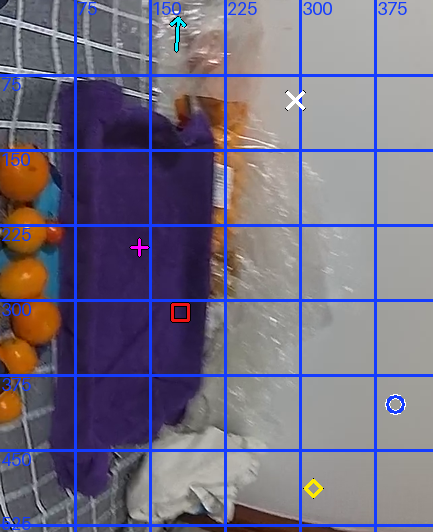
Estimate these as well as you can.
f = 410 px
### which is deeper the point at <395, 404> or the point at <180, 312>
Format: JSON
{"value": "point at <395, 404>"}

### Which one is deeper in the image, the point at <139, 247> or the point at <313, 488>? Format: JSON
{"value": "point at <313, 488>"}

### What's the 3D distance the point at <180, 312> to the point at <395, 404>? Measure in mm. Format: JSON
{"value_mm": 383}

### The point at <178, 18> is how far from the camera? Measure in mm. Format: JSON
{"value_mm": 399}

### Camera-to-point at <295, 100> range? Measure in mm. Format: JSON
{"value_mm": 570}

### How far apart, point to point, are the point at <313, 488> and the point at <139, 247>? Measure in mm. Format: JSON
{"value_mm": 573}

